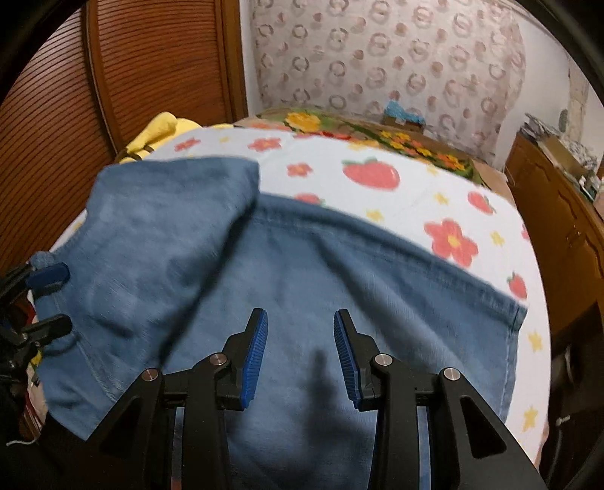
Prompt: Looking at this photo, what's the depth of pixel <270, 453>, in cm? No need to be exact.
Response: 10

Prompt: Find the depth of pixel <448, 125>. Answer in cm. No need to be exact.
Response: 136

Prompt: Any idea how far pixel <270, 453> is from pixel <230, 295>, in cm? No need to be exact.
Response: 11

Prompt: Which one is more in the foreground, pixel <399, 244> or pixel <225, 307>?
Response: pixel <225, 307>

Prompt: What's the z-distance of pixel <255, 221> from the camera, in cm? No need to be exact.
Response: 21

